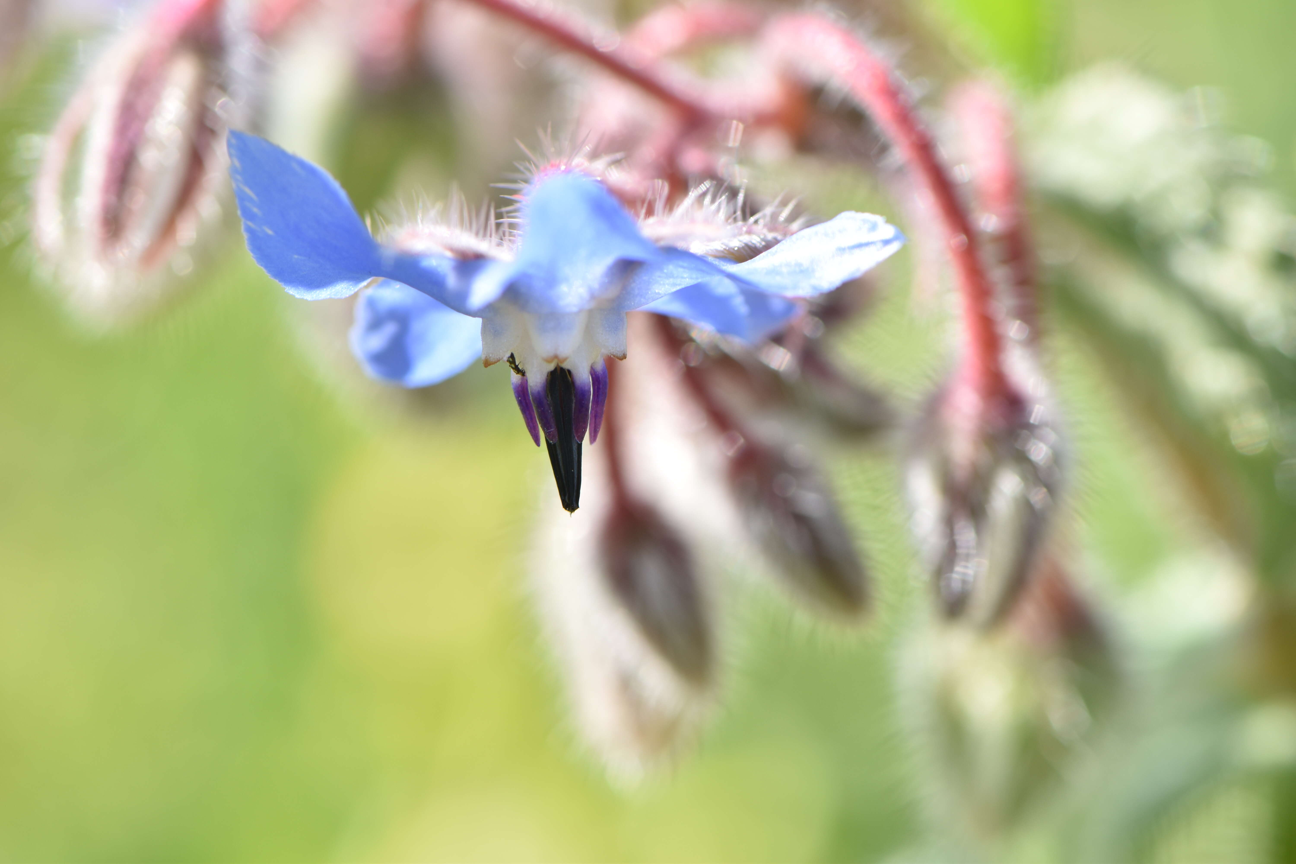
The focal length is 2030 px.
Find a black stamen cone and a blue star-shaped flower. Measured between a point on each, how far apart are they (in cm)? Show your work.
Black stamen cone: pixel (565, 438), depth ≈ 7.3 cm
Blue star-shaped flower: pixel (525, 288), depth ≈ 6.9 cm
Offset in the image plane ≈ 0.5 cm
Depth offset = 7.3 - 6.9 = 0.4 cm
Straight-line distance = sqrt(offset in the image plane^2 + depth offset^2) = sqrt(0.5^2 + 0.4^2) = 0.6 cm
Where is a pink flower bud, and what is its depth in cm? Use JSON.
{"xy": [982, 497], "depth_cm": 9.1}
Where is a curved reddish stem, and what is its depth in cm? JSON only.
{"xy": [918, 157], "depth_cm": 8.9}
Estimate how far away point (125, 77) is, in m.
0.092
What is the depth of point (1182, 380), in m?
0.116
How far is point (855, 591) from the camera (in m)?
0.097
